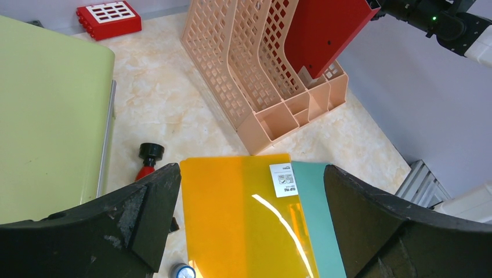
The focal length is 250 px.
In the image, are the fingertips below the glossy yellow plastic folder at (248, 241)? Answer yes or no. no
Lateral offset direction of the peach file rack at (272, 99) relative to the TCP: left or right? right
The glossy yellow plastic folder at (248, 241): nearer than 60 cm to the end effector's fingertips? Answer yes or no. yes
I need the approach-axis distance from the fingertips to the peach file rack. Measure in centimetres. 33.6
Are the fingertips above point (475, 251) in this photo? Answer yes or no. yes
